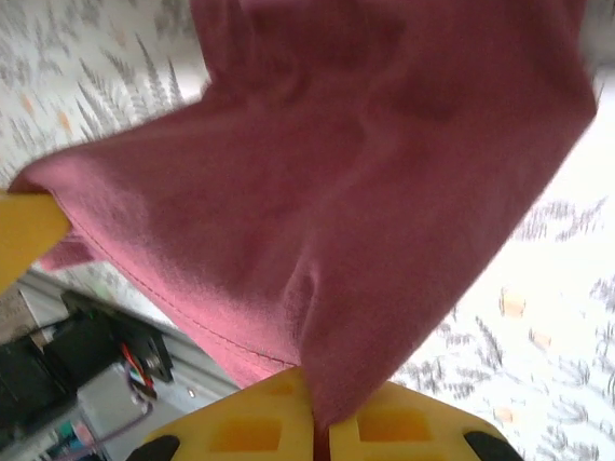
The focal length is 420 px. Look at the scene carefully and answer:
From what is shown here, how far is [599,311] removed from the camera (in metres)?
0.16

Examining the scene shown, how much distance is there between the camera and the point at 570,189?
0.14m

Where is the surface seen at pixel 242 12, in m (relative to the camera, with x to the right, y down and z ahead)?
(-0.029, -0.096, 0.184)

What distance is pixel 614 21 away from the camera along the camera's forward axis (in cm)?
11.8

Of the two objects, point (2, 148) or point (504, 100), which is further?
point (2, 148)

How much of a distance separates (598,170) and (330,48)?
0.348 ft

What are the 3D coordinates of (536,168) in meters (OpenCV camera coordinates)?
(0.070, -0.019, 0.127)

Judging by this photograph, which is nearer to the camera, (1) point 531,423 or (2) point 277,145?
(2) point 277,145

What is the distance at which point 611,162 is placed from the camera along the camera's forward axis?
0.13 meters

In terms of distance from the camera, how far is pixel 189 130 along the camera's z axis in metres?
0.17

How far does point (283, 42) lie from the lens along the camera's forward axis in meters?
0.18

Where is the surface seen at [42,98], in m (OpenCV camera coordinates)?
(-0.217, -0.108, 0.344)

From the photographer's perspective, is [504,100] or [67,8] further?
[67,8]

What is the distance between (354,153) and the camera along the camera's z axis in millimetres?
149

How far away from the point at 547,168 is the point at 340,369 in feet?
0.32

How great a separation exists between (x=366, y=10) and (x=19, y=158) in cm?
42.4

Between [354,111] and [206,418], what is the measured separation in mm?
124

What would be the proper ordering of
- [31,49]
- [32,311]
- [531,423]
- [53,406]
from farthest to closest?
[32,311]
[53,406]
[31,49]
[531,423]

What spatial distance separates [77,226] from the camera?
0.501ft

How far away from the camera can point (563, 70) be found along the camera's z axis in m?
0.12

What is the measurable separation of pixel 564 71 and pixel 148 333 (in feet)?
1.32

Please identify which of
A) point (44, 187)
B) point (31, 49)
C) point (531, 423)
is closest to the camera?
point (44, 187)
